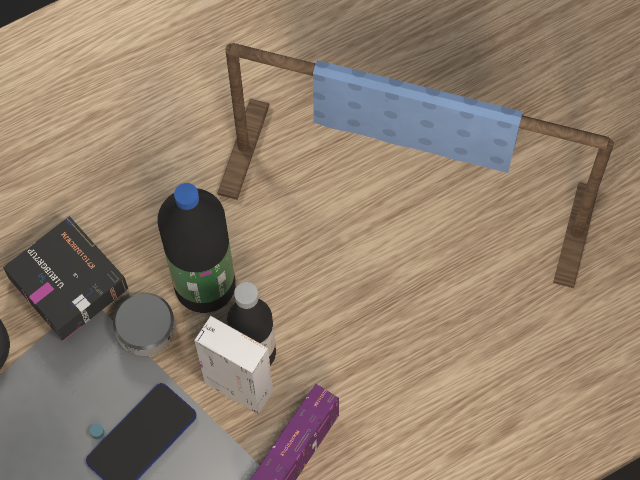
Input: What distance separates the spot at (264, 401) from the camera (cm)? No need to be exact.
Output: 225 cm
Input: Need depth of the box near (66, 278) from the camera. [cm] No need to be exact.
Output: 228 cm
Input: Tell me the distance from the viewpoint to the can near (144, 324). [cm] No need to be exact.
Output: 227 cm
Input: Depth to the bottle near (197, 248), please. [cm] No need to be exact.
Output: 210 cm
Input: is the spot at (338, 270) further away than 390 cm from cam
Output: no
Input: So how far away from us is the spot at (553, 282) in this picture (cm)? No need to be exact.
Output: 232 cm
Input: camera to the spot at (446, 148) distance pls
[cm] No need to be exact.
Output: 219 cm
